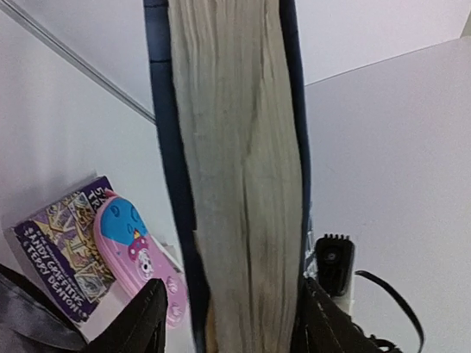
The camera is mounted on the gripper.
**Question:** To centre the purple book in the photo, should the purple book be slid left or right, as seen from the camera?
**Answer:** Right

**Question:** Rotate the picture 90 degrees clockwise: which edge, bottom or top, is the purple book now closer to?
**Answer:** Top

